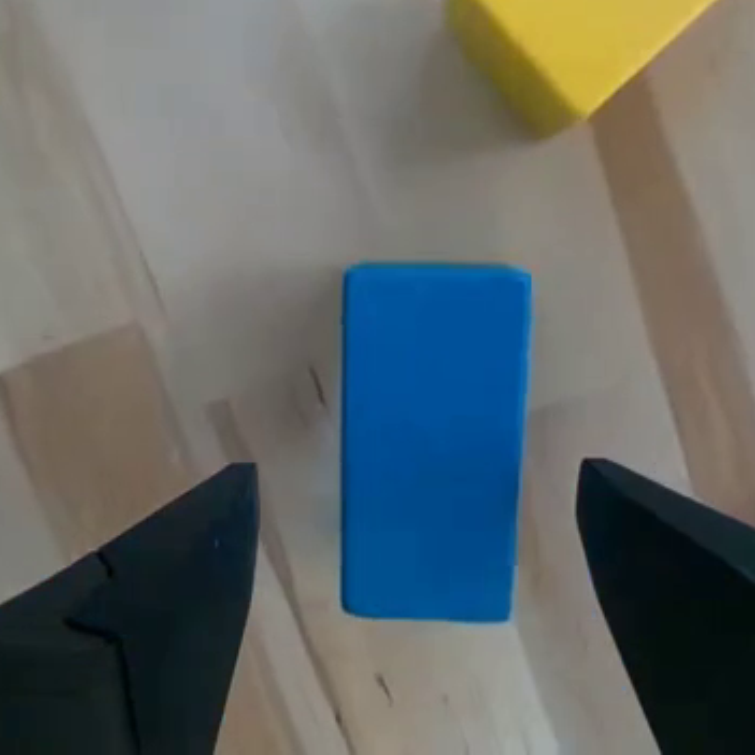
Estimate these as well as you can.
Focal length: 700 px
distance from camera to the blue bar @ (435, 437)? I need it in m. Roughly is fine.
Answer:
roughly 0.11 metres
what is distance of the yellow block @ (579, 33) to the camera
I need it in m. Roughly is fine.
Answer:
roughly 0.10 metres
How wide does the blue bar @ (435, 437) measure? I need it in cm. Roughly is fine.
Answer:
roughly 3 centimetres
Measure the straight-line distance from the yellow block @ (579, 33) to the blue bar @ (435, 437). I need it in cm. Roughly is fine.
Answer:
roughly 6 centimetres
